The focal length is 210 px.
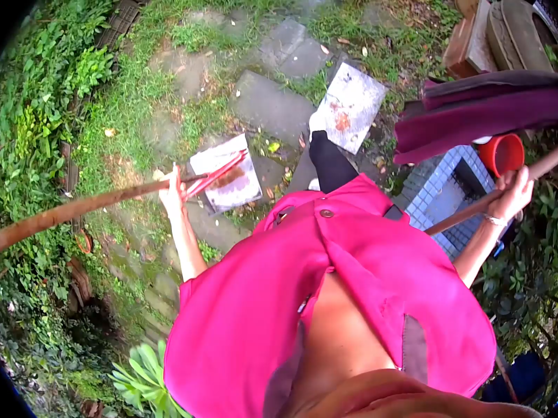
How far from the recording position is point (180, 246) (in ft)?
1.378

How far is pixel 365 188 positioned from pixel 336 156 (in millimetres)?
217

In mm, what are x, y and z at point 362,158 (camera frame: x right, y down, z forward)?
(508, -310, 1217)

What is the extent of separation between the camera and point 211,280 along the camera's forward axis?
0.223 metres

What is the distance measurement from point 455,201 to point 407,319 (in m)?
1.510

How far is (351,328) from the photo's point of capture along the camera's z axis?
146mm

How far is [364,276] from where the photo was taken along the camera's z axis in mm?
174

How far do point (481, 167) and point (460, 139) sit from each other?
1184 mm

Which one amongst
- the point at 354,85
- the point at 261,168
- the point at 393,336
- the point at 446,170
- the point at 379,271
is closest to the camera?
the point at 393,336

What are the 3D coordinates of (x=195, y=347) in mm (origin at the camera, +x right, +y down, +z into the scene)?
(-81, 130, 160)

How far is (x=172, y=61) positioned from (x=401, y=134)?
167.0 cm

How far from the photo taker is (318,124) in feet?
3.675

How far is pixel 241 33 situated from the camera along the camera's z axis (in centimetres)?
99.1

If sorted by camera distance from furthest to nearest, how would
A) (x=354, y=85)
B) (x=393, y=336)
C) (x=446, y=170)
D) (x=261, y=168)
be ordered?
(x=261, y=168) → (x=354, y=85) → (x=446, y=170) → (x=393, y=336)

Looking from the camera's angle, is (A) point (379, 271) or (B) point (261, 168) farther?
(B) point (261, 168)

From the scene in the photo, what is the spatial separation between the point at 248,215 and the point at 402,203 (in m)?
0.967

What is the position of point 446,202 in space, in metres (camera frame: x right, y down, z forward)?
(1.169, -0.044, 1.154)

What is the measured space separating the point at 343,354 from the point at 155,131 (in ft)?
5.639

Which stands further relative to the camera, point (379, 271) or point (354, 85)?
point (354, 85)

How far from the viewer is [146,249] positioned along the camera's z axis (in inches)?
71.28

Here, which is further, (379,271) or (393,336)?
(379,271)

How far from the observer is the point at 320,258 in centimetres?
19.2

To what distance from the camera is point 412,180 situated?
1075mm
